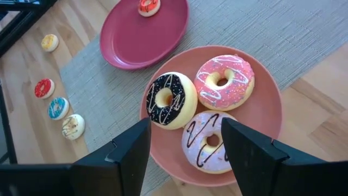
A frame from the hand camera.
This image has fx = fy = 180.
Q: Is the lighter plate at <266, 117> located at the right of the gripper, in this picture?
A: yes
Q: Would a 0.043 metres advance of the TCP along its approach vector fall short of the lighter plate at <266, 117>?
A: yes
